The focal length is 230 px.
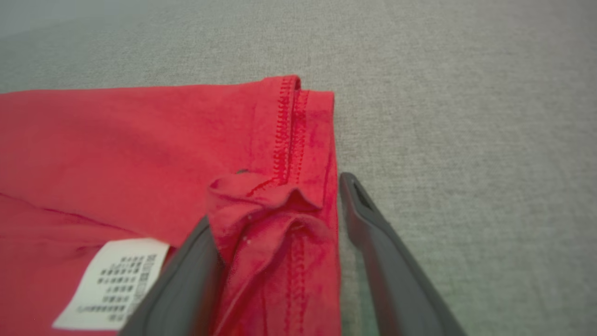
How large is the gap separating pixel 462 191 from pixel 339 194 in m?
0.050

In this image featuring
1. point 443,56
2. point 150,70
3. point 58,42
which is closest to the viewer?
point 443,56

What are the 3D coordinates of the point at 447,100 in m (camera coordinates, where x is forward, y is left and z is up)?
(0.117, -0.079, 0.034)

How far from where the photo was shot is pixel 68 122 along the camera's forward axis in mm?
124

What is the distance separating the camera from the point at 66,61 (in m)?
0.187

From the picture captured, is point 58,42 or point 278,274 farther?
point 58,42

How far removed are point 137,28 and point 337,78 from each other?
204 mm

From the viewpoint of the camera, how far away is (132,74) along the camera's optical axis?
15.8 centimetres

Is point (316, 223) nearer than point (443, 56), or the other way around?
point (316, 223)

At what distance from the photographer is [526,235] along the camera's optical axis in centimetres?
8.0

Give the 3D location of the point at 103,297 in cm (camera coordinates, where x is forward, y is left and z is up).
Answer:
(6.4, 5.7, -3.9)

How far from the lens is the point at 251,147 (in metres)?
0.103

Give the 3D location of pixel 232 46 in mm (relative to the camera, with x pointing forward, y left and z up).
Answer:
(163, 47, 86)

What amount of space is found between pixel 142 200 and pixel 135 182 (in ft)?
0.040

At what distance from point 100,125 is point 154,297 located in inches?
4.35

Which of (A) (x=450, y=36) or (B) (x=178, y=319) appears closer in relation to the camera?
(B) (x=178, y=319)

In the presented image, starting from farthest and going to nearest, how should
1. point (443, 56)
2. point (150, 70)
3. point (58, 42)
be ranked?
point (58, 42)
point (150, 70)
point (443, 56)

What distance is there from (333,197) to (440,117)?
0.069 metres

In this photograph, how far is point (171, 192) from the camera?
0.098 meters

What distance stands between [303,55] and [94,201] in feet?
0.455

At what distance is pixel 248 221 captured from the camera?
79 mm

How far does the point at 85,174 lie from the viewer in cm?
10.9

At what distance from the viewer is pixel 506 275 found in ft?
0.244
